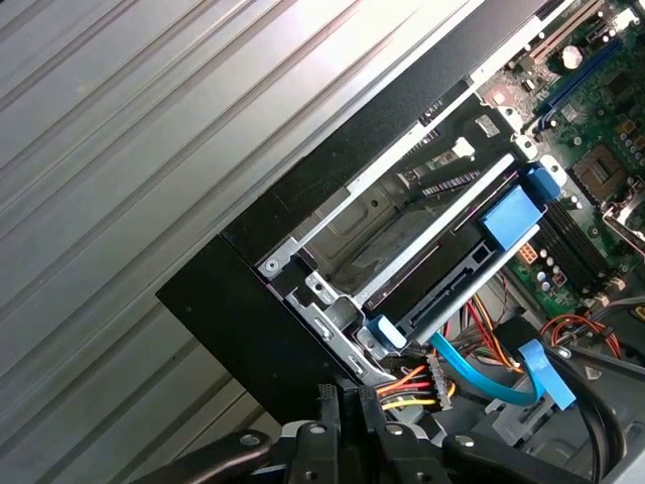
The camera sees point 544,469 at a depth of 3.7 in.
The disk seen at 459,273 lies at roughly 7.6 in from the camera.
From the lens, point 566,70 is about 13.6 in away.
